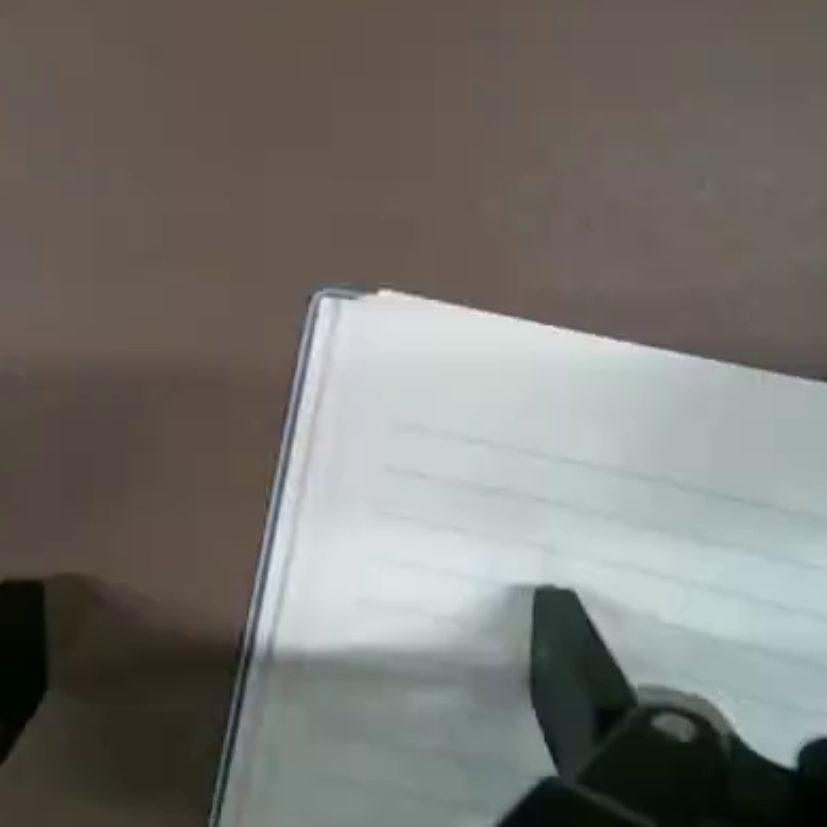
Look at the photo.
> I need to center on the notebook. Shift left or right?
right
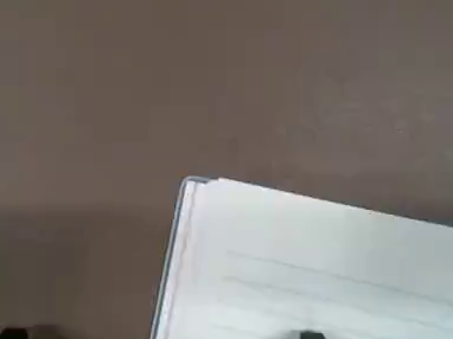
> I need to center on the notebook. Shift left or right?
right
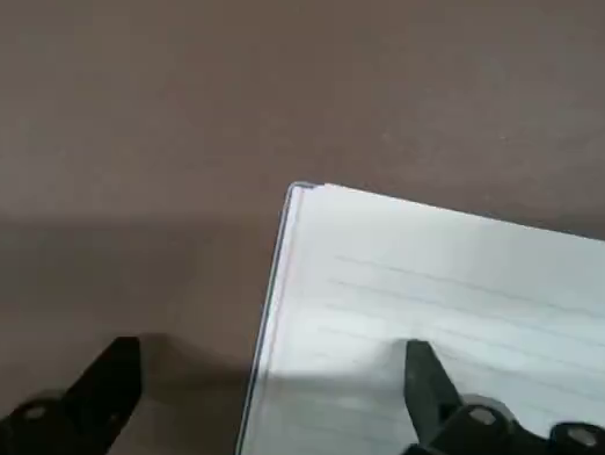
> I need to center on the notebook. Shift left or right?
right
